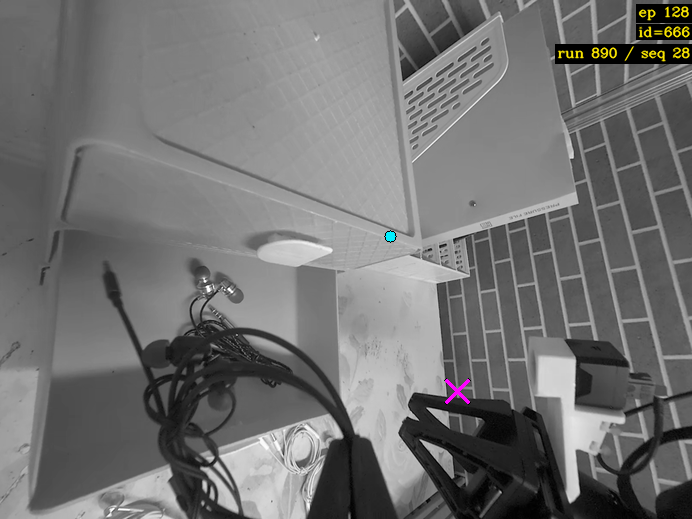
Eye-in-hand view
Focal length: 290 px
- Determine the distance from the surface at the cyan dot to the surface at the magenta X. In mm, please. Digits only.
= 673
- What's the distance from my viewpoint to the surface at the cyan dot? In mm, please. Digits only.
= 183
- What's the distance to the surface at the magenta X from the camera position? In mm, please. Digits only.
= 713
